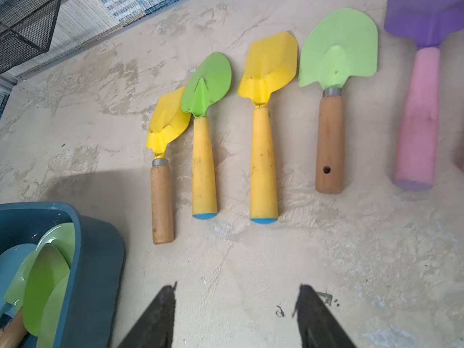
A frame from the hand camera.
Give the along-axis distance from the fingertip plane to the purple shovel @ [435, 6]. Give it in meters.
Approx. 0.171 m

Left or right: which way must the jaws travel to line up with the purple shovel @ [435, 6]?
Right

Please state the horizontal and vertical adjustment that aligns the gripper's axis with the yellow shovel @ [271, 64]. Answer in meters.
Right by 0.034 m / up by 0.058 m

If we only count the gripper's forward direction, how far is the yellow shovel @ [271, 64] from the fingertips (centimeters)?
Approx. 20.8 cm

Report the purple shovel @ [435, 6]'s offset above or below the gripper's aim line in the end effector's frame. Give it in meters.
Up by 0.105 m

